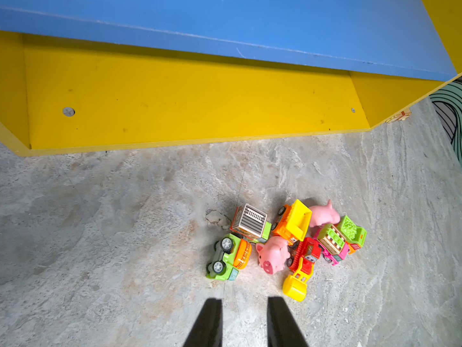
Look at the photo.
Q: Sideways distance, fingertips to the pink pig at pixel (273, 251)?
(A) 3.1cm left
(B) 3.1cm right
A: B
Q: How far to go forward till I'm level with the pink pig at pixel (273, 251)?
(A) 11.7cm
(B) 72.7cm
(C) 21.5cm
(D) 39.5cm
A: A
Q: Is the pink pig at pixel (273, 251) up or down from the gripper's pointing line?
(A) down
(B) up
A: A
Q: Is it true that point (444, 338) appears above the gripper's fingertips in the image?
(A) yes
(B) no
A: B
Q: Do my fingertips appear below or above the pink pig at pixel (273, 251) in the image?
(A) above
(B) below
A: B
